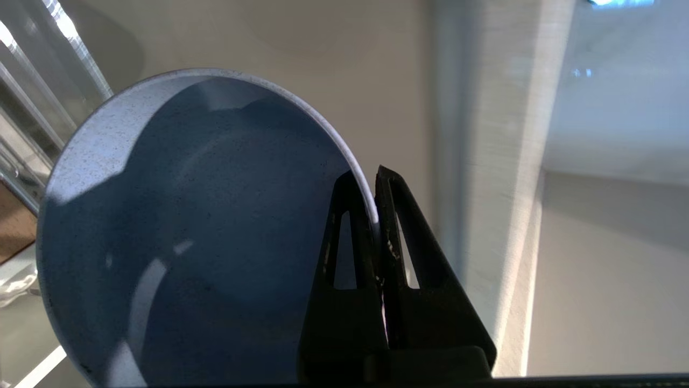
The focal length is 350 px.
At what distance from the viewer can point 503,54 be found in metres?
0.193

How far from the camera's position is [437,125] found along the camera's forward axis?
0.792 ft

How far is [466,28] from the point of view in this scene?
194mm

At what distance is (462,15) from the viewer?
0.192m

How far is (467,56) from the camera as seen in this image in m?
0.203
